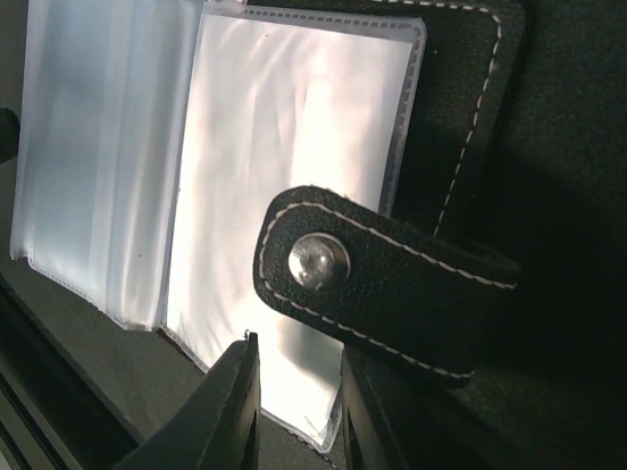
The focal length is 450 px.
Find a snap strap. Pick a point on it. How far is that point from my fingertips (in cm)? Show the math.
Where the fingertips would meet: pixel (302, 362), depth ≈ 9.6 cm
Snap strap: pixel (379, 280), depth ≈ 6.5 cm
Forward = object depth - fingertip depth = 6.5 - 9.6 = -3.1 cm
Right of the fingertips ≈ 1.0 cm
Down from the fingertips ≈ -2.3 cm
Distance = sqrt(forward^2 + right^2 + down^2) = sqrt((-3.1)^2 + 1.0^2 + (-2.3)^2) = 4.0 cm
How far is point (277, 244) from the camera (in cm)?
6.9
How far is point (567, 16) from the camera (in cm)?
7.1
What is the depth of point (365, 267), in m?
0.07
